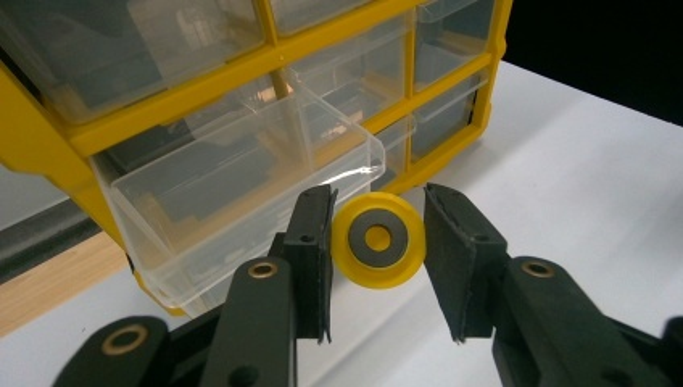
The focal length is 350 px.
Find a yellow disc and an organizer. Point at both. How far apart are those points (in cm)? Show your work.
Yellow disc: pixel (372, 278), depth ≈ 9.5 cm
Organizer: pixel (206, 105), depth ≈ 20.6 cm
Gap across the image ≈ 11.5 cm
Depth gap = 20.6 − 9.5 = 11.1 cm
Straight-line distance = √(gap across the image² + depth gap²) = √(11.5² + 11.1²) = 16.0 cm
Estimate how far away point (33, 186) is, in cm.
115.0
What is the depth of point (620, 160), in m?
0.406
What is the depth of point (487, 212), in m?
0.377
